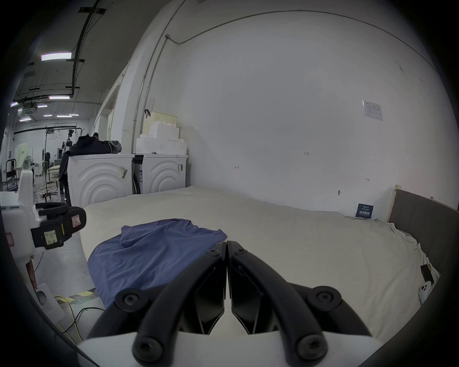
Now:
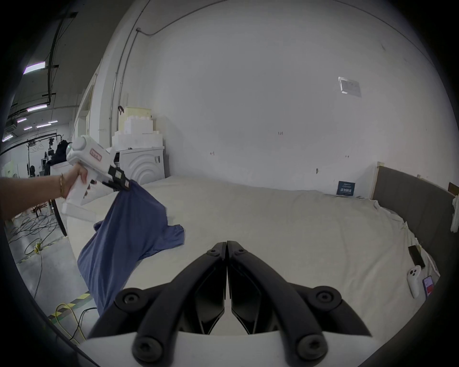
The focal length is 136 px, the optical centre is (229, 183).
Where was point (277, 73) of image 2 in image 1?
[305, 93]
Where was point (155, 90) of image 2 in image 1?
[182, 98]
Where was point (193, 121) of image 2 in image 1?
[219, 133]
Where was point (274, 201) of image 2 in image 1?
[299, 221]
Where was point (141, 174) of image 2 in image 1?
[163, 180]
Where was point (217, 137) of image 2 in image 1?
[243, 152]
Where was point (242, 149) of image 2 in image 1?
[267, 166]
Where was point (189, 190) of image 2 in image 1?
[213, 202]
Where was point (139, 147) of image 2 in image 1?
[163, 153]
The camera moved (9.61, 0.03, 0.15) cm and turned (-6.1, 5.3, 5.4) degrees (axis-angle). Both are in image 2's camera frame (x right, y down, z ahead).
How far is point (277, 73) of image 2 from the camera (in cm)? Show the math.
Same point in image 1: (305, 93)
Lens distortion: too large to triangulate
Depth ~ 88.0 cm
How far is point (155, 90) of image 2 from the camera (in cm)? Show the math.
Same point in image 1: (182, 98)
Lens distortion: too large to triangulate
Depth ~ 140.9 cm
